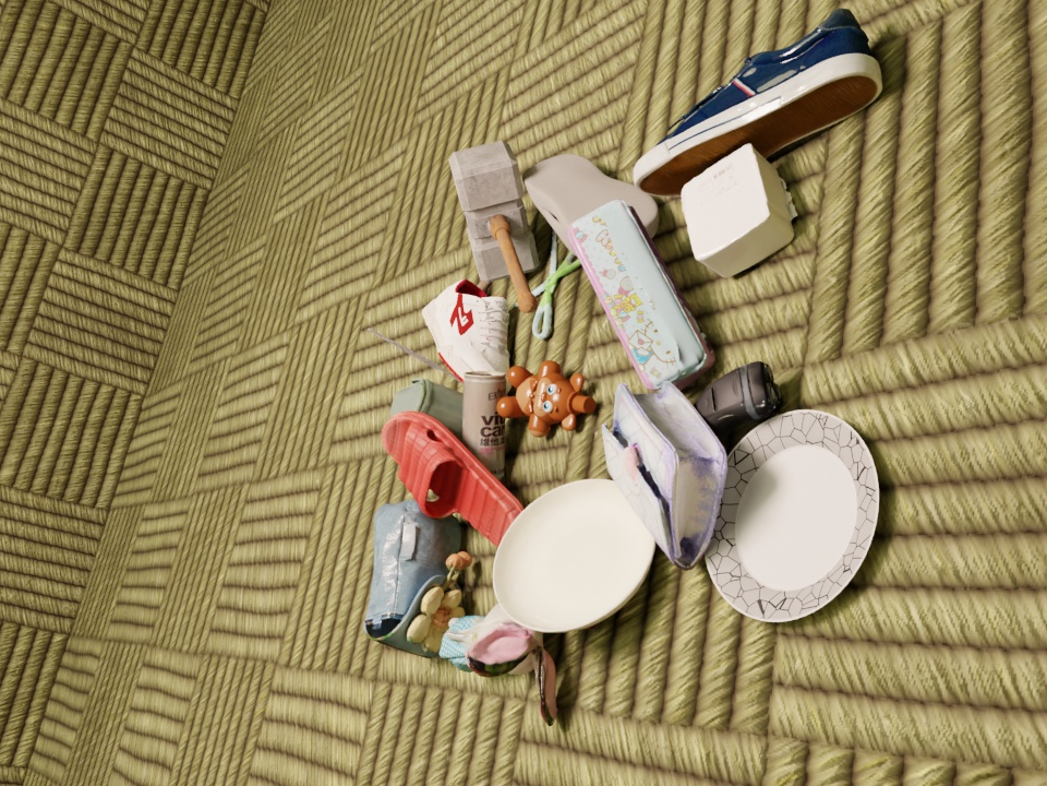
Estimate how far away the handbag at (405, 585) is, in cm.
123.7
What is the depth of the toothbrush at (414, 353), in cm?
135.3
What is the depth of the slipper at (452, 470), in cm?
121.0
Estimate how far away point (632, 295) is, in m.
1.03
